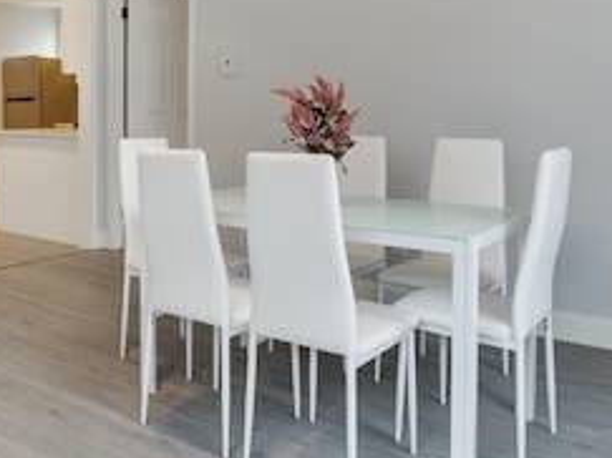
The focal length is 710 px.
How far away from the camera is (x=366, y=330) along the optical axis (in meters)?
2.33

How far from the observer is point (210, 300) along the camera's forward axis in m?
2.45

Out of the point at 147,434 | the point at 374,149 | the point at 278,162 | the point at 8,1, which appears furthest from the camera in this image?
the point at 8,1

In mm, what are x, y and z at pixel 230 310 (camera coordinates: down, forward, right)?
(264, 2460, -269)

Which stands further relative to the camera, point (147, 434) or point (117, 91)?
point (117, 91)

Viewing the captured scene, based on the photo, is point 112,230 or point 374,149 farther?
point 112,230

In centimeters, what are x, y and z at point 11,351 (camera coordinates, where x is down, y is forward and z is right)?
(55, 326, -137)

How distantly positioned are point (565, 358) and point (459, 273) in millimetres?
1496

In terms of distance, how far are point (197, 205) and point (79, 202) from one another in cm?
352

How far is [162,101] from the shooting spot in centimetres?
552

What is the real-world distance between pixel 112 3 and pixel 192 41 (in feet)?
2.88

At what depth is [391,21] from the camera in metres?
3.98

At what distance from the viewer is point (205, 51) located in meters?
4.79

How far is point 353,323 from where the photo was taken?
86.5 inches

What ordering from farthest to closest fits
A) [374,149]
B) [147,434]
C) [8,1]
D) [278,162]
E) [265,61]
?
[8,1] → [265,61] → [374,149] → [147,434] → [278,162]

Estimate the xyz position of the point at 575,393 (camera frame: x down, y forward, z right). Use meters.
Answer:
(0.62, 3.07, 1.04)

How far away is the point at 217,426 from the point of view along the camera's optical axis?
105 inches

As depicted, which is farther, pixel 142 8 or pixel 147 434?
pixel 142 8

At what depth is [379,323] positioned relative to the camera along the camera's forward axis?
7.88 feet

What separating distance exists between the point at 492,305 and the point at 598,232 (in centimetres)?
120

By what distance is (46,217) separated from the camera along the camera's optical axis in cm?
580

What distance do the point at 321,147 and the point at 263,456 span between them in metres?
1.10

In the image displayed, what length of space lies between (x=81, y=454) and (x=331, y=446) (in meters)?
0.83
